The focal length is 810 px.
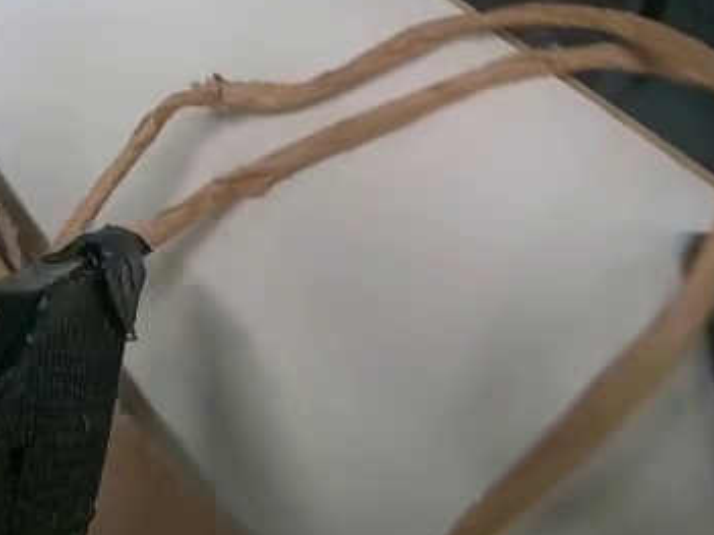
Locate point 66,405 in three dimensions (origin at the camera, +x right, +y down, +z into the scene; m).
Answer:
(-0.029, 0.013, 0.079)

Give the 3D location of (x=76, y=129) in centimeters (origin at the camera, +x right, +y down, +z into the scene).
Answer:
(-5.6, -2.8, 15.7)

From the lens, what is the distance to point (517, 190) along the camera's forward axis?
0.399 feet

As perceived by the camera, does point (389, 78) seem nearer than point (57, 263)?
No

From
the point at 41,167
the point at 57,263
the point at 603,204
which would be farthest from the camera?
the point at 41,167

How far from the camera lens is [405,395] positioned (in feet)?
0.392

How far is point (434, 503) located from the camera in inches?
4.46

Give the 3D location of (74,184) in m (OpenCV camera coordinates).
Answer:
(-0.055, -0.016, 0.153)

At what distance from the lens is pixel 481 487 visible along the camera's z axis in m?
0.111

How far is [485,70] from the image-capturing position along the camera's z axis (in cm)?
12.7

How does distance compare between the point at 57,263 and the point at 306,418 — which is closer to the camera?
the point at 57,263

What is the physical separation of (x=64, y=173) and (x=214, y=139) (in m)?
0.034

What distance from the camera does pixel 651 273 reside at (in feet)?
0.362

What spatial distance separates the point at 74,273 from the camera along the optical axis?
0.083 metres

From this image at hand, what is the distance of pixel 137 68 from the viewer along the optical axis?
0.155 meters

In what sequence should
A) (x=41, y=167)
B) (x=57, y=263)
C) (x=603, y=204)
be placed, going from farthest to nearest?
(x=41, y=167) > (x=603, y=204) > (x=57, y=263)

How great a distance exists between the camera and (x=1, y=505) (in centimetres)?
6.5

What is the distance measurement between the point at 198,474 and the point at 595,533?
0.060 meters

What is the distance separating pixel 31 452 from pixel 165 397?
6.4cm

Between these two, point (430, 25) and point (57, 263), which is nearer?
point (57, 263)

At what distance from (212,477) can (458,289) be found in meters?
0.048

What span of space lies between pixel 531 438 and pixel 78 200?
0.094m
